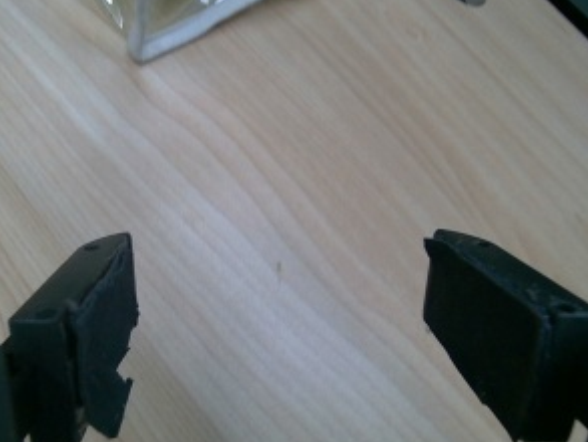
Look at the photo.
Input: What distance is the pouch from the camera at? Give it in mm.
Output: 210 mm.
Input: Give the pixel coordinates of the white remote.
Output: White remote not found.
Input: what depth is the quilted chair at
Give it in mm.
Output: No quilted chair in view.
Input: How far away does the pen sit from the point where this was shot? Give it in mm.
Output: Not in the image.
